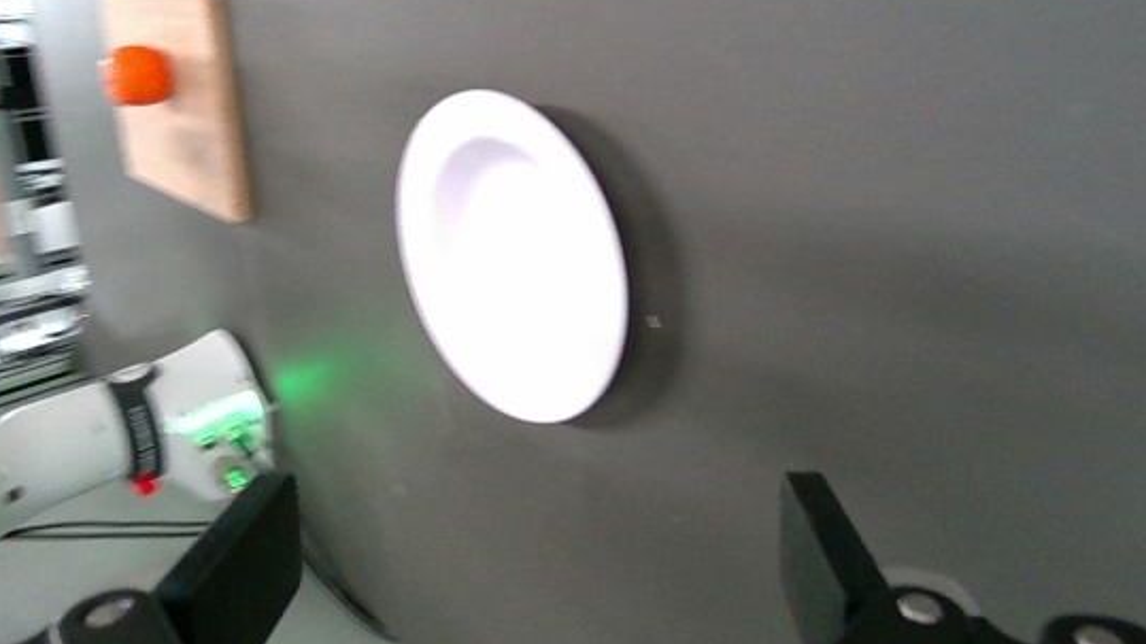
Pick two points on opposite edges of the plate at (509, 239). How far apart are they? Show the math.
True size: about 21.6 cm
Edge pixels: (448, 99), (575, 415)
Apparent size = sqrt((575 - 448)^2 + (415 - 99)^2) = 341 px
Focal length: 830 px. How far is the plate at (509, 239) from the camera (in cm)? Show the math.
Depth = focal length * true size / apparent size = 830 * 21.6 / 341 = 52.6 cm
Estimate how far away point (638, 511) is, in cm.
53.8
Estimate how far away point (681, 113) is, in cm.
44.5
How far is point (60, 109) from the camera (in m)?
1.31
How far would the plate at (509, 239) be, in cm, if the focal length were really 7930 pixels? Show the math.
Depth = focal length * true size / apparent size = 7930 * 21.6 / 341 = 502.3 cm
